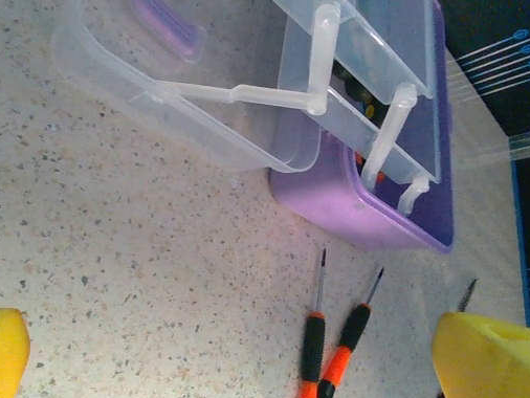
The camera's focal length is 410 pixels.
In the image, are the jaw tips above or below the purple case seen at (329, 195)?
below
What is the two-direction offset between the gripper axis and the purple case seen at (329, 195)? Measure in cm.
right 6.3, down 5.1
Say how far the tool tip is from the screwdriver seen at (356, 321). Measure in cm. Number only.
26.2
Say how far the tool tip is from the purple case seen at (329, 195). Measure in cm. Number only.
18.0
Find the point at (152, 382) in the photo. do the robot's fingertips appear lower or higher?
higher
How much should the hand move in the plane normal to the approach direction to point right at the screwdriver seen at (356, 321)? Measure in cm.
right 10.1, down 17.0
